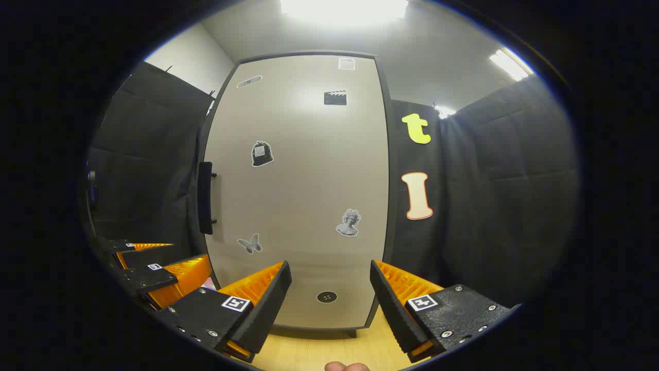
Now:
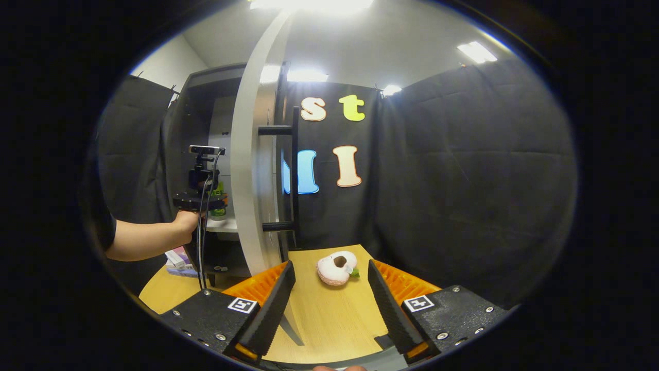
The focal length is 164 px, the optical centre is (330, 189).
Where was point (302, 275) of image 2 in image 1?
hidden
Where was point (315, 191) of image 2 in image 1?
hidden
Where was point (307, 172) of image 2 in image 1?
hidden
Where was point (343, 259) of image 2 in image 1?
hidden
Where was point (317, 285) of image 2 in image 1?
hidden
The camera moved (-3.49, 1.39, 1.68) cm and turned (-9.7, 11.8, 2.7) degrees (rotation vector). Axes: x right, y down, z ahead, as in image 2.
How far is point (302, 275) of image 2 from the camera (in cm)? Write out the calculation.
Match in image 1: hidden, so can't triangulate
Depth ≈ 60.8 cm
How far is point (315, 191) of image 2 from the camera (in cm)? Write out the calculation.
Match in image 1: hidden, so can't triangulate
Depth ≈ 97.7 cm
